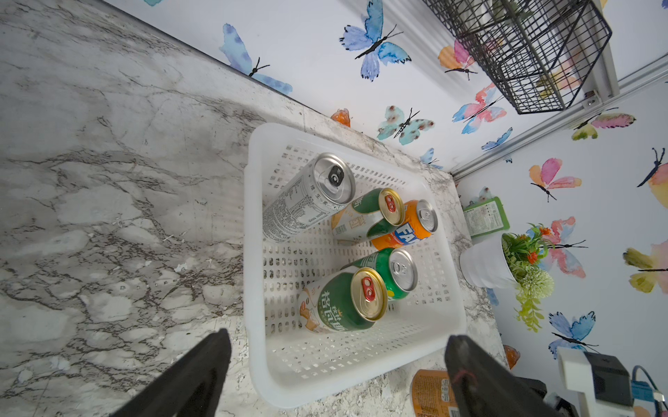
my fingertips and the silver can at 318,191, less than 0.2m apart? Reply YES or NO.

YES

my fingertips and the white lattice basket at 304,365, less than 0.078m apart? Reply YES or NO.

NO

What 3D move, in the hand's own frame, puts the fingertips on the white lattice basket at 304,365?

left: 0.032m, down: 0.145m, forward: 0.081m

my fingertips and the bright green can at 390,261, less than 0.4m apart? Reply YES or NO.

YES

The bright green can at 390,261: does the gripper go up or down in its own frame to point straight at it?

down

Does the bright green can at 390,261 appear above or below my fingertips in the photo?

above

